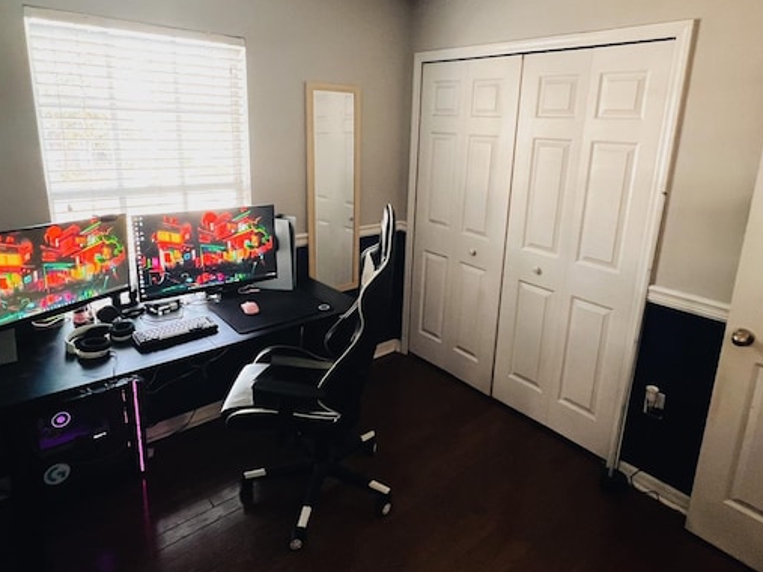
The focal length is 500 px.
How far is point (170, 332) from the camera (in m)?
1.975
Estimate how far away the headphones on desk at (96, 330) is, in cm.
191.4
